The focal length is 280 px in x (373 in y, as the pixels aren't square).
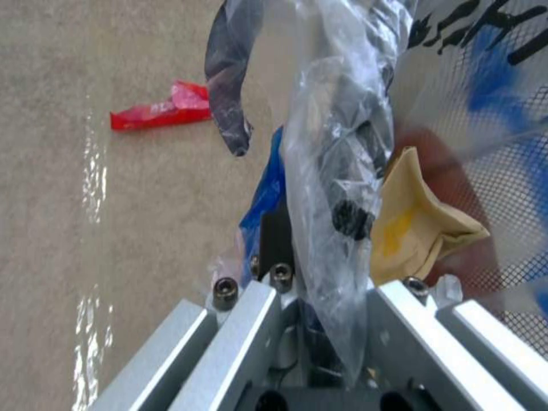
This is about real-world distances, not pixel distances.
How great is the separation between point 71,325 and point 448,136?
1.563 feet

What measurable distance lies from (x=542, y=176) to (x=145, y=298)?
18.06 inches

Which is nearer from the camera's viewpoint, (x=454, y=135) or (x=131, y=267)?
(x=454, y=135)

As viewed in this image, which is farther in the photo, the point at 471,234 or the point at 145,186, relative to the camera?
the point at 145,186

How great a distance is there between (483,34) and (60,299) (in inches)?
19.98

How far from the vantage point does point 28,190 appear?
42.3 centimetres

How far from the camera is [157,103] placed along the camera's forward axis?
54.7 cm

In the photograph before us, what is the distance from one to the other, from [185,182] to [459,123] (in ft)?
1.405

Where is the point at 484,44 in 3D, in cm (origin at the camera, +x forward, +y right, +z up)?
(15.4, 11.8, 6.7)

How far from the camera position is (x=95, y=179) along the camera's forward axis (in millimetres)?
459

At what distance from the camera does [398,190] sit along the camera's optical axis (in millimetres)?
189

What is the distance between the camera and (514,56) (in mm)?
151

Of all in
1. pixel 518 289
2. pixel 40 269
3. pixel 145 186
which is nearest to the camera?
pixel 518 289

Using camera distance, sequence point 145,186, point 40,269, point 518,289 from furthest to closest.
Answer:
point 145,186 > point 40,269 > point 518,289

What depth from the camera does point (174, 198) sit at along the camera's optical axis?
49.1 centimetres

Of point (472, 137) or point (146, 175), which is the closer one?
point (472, 137)

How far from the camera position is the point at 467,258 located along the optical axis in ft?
0.670

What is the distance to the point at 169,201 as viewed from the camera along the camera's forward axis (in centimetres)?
48.5

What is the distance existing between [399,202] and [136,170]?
17.41 inches

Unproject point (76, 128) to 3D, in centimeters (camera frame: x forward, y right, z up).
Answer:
(47.9, -34.2, 10.0)

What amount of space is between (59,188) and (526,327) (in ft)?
1.881

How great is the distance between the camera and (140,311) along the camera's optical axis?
419 mm

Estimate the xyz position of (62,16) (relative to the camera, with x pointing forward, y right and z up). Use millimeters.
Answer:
(556, -425, 285)
